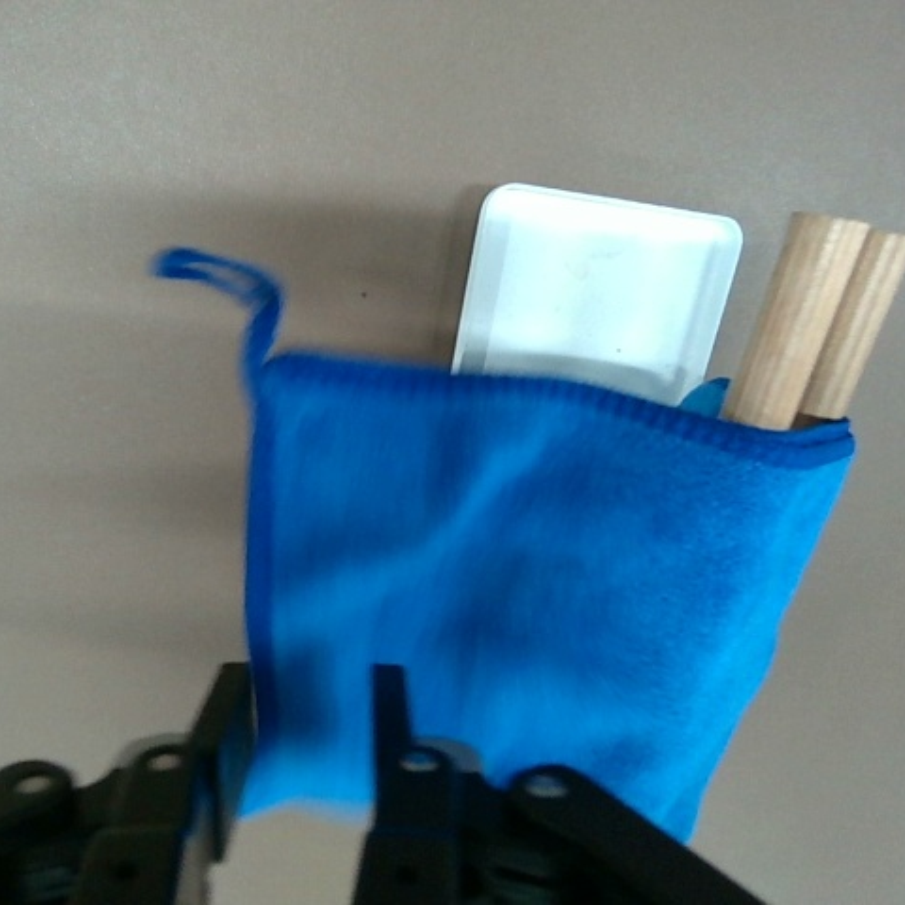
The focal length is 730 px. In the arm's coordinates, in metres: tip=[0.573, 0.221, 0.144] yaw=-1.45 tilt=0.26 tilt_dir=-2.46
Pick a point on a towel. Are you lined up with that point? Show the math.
Towel: at (574, 557)
Going straight down, the gripper lands at: (310, 736)
Error right in the image ≈ 0.073 m
Error up in the image ≈ 0.024 m
Image right, in the arm's axes = (cos(yaw), sin(yaw)) = (cos(-1.45), sin(-1.45)) = (0.121, -0.993)
Image up, in the arm's axes = (-sin(yaw), cos(yaw)) = (0.993, 0.121)
Move = error right × image right + error up × image up = 0.073 × (0.121, -0.993) + 0.024 × (0.993, 0.121) = (0.033, -0.070) m
Goal = tip + move = (0.573, 0.221) + (0.033, -0.070) = (0.606, 0.151) m
Distance to move = √(0.033² + (-0.070)²) = 0.077 m
Lined up (within 0.02 m)? 0.077 ≥ 0.02, so no
